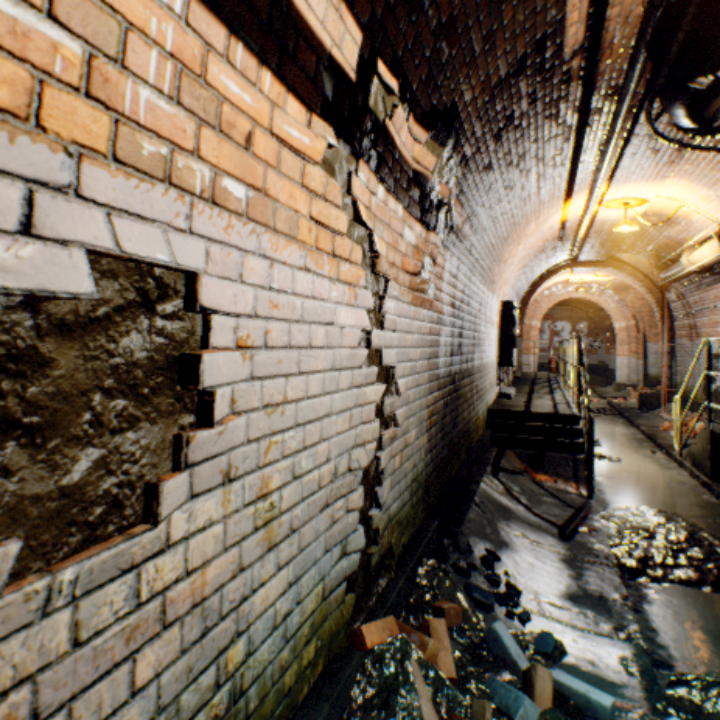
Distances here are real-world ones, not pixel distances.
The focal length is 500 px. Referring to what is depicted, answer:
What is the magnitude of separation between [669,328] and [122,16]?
56.7ft

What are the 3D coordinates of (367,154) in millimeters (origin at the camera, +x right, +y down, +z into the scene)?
(35, -942, 2180)

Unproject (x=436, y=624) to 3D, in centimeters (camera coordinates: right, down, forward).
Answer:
(40, 135, 273)

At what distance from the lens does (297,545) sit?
186 cm

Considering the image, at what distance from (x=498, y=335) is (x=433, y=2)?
8.06 meters

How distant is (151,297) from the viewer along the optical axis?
3.50 ft

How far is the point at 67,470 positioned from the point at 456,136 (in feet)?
10.3

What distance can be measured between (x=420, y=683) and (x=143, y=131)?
7.75 feet

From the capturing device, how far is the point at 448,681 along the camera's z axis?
2.40 meters

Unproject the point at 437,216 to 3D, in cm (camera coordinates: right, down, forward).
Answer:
(56, -105, 351)

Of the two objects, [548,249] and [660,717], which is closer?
[660,717]

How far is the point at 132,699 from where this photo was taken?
1142mm

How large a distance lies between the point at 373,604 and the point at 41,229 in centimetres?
240

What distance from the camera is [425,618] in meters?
2.97

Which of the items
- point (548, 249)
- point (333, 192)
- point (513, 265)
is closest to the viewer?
point (333, 192)

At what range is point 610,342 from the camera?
113 ft

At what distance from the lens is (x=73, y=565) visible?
0.92 meters

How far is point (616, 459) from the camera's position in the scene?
29.9 feet

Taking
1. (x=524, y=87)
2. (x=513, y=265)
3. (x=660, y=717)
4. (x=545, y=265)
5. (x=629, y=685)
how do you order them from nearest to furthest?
(x=660, y=717) < (x=629, y=685) < (x=524, y=87) < (x=513, y=265) < (x=545, y=265)

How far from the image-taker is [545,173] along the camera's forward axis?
6515mm

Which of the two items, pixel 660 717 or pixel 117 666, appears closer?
pixel 117 666

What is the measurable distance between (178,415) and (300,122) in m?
1.04

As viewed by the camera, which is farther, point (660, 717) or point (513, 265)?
point (513, 265)
